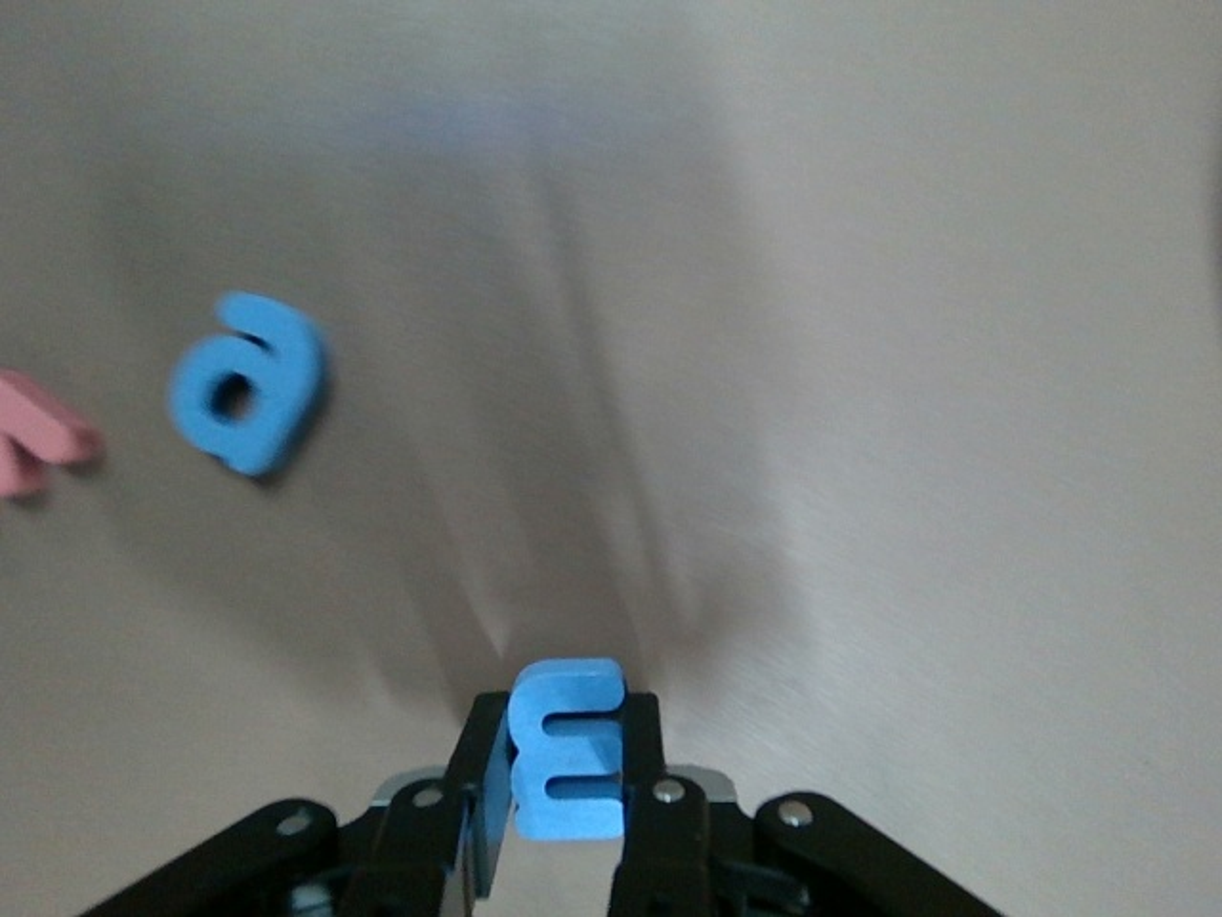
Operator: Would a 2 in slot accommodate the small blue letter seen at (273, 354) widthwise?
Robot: yes
